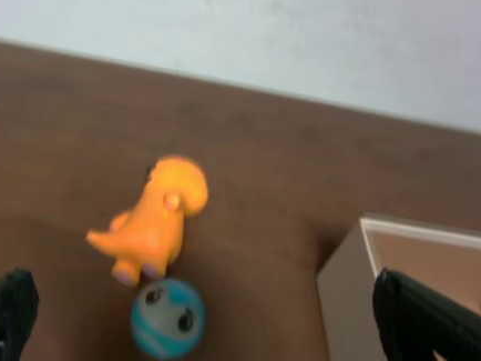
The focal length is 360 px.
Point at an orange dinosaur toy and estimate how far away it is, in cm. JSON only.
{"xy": [143, 240], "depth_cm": 30.9}
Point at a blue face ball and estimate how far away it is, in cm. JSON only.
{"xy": [167, 310], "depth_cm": 26.8}
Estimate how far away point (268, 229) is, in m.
0.413
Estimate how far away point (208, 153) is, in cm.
49.0
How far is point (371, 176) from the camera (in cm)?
51.4
